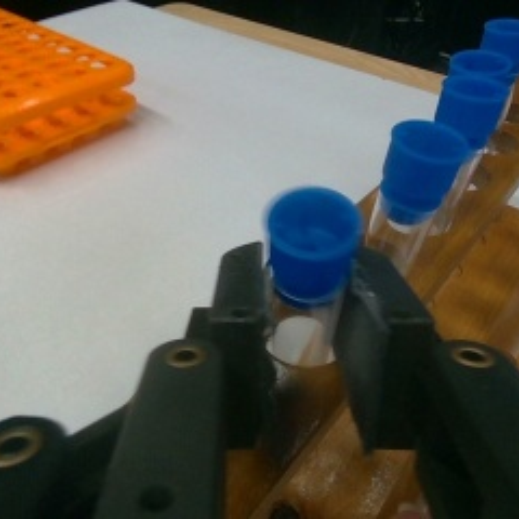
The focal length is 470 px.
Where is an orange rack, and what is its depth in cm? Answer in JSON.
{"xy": [7, 87], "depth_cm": 30.6}
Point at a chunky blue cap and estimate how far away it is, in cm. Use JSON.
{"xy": [472, 96], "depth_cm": 12.3}
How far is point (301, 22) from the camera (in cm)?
148.0
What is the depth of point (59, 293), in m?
0.237
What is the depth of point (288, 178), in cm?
31.1
